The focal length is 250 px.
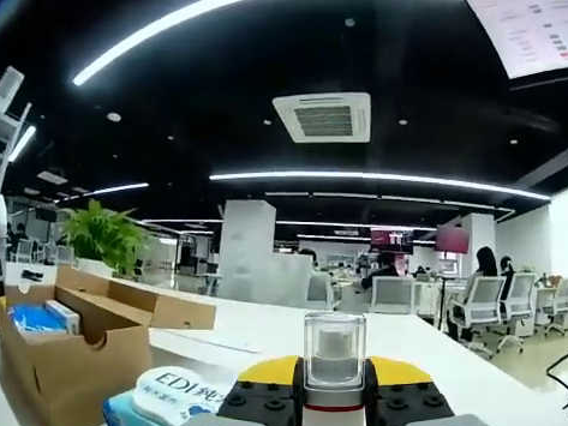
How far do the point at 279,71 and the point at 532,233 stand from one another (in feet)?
16.280

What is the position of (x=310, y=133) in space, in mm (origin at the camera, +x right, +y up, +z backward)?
(281, 918, -2817)

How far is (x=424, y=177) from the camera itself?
341.4 centimetres

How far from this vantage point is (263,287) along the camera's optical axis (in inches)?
46.40

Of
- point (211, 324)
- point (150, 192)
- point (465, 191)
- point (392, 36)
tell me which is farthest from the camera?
point (150, 192)

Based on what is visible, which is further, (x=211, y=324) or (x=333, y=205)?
(x=333, y=205)

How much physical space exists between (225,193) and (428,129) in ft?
12.739

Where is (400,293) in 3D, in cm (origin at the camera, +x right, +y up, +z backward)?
(113.5, -78.2, -220.7)

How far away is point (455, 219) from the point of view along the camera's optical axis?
426.9cm

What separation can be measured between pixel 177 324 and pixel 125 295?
251mm

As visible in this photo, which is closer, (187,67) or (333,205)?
(187,67)

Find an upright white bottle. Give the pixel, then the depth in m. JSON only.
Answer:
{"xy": [334, 419], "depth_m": 0.078}

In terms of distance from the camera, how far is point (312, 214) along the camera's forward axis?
4.536m

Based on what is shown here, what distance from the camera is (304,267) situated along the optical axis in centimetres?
114.9

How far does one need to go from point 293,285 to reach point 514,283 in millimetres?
2566

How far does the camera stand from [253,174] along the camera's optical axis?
413.8cm

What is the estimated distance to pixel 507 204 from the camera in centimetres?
347.0

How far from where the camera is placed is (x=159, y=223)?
5.003m
